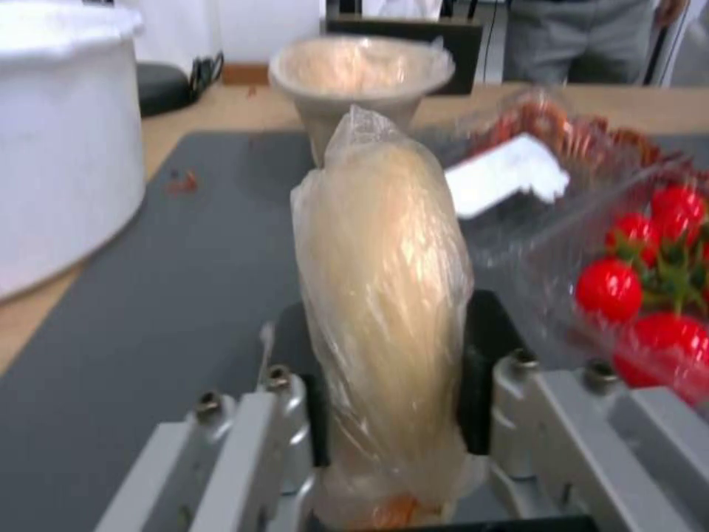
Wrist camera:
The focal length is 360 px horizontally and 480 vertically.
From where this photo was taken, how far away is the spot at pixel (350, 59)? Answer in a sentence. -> The spot at pixel (350, 59) sits about 384 mm away.
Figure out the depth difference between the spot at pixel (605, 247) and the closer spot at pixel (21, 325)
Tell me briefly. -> Something like 39 mm.
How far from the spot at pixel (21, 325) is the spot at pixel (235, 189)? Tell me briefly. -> Somewhere around 150 mm.
